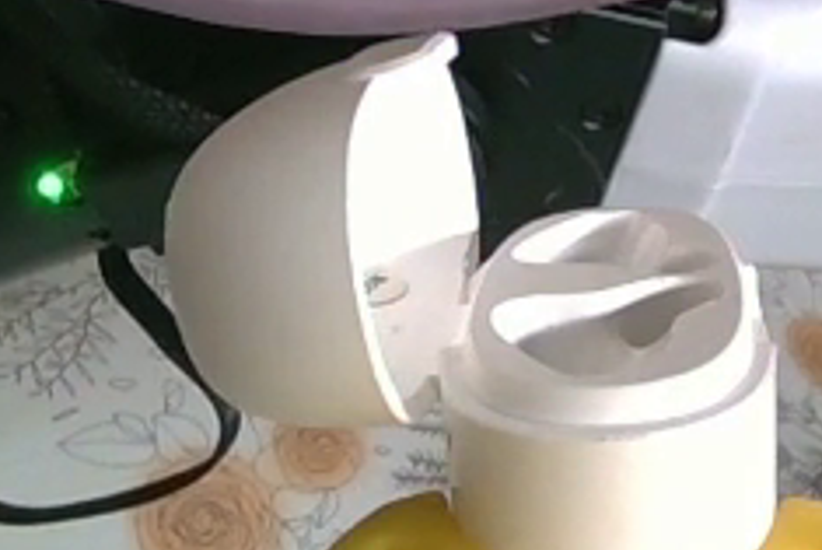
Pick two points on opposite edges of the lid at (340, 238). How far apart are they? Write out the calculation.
Actual size ≈ 2.2 cm
Edges: (170, 260), (475, 222)
Apparent size = √((475 − 170)² + (260 − 222)²) = 307 px
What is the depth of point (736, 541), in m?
0.080
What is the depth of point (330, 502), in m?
0.392
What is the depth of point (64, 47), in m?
0.192
